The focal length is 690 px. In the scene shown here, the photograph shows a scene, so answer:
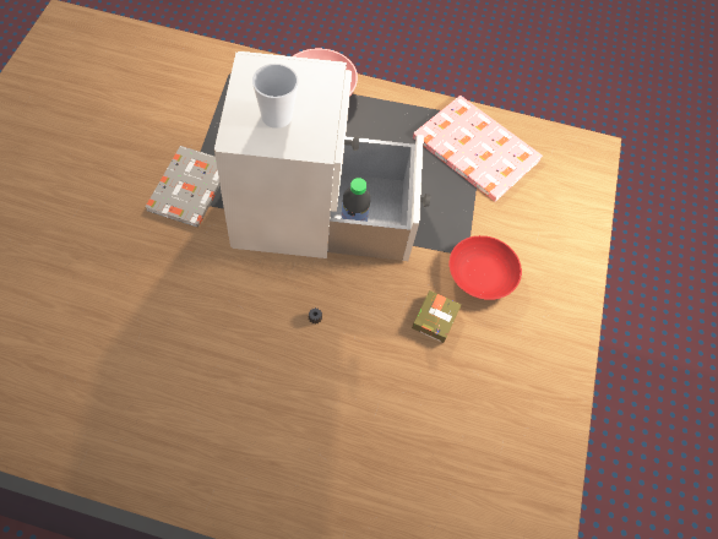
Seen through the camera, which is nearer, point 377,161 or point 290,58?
point 290,58

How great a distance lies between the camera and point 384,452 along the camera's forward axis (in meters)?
1.24

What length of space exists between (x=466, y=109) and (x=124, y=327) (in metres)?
0.91

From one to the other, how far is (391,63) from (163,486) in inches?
79.28

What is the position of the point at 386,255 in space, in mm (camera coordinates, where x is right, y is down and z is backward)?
(56, -29, -1416)

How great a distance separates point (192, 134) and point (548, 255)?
32.52 inches

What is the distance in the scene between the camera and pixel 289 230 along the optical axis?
1.34 metres

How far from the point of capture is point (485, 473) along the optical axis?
123.9 cm

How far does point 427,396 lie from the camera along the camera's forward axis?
1300 mm

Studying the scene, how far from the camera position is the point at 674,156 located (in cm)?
261.6

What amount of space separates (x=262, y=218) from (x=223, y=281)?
0.17 meters

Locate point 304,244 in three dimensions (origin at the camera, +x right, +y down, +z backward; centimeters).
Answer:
(-11.0, -5.0, -138.1)

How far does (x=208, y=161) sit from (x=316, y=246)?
0.33m

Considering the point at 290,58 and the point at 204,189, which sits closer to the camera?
the point at 290,58

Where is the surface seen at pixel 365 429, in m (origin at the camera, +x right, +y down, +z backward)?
(0.012, 0.293, -1.260)

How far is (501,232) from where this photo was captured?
4.887 feet

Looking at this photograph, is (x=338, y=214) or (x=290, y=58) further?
(x=338, y=214)

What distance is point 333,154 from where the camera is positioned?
3.793 feet

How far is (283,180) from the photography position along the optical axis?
1.20 metres

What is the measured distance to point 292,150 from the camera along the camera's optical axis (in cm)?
115.4

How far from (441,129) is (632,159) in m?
1.30
